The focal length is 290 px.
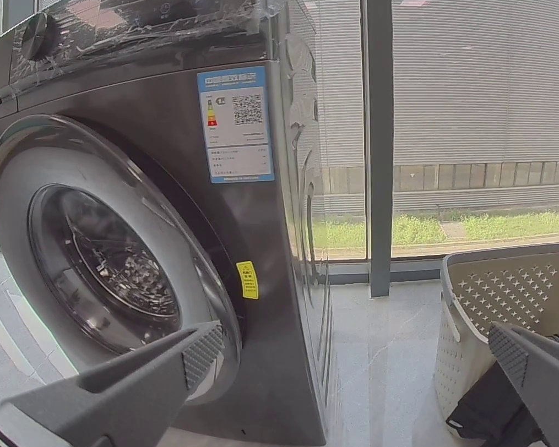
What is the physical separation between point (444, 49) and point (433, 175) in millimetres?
413

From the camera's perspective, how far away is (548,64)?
1.876ft

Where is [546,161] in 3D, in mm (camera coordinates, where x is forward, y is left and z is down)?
(721, -935, -196)

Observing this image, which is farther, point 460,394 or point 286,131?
point 460,394

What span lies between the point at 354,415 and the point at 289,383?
0.297 meters

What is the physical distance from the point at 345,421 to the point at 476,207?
2.634 feet

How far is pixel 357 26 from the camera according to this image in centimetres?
67.9

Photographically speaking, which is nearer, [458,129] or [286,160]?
[286,160]

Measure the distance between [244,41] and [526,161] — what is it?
1024mm

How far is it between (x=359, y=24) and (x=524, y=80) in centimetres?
57.3

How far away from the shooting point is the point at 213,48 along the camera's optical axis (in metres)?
0.231

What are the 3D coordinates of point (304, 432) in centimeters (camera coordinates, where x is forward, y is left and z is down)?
(50.9, -3.0, 41.4)

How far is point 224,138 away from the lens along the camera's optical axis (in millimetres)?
270

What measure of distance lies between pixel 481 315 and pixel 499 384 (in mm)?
279

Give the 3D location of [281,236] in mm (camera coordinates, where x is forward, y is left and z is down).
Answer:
(307, -2, 14)

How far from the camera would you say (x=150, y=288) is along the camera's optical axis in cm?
50.1

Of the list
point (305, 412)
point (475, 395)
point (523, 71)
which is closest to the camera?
point (475, 395)

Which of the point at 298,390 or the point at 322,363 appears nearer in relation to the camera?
the point at 298,390

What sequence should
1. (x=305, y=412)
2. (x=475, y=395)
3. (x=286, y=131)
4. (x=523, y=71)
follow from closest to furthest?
(x=286, y=131)
(x=475, y=395)
(x=305, y=412)
(x=523, y=71)

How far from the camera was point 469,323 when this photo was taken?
35.8cm

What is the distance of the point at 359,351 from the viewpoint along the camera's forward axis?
0.757 metres

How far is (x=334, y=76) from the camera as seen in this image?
0.764 metres

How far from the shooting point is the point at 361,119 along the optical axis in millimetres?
799
